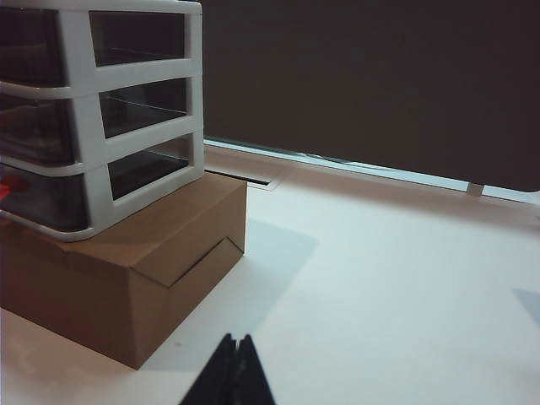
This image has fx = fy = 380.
Estimate the camera's range to the spot at (391, 299).
=> 38.5 cm
Estimate the camera's range to the spot at (326, 388).
=> 28.6 cm
Estimate the camera's range to the spot at (8, 95).
=> 24.9 cm
Estimate the camera's range to the spot at (62, 82).
=> 23.7 cm
Estimate the camera's range to the spot at (514, 20).
=> 50.7 cm
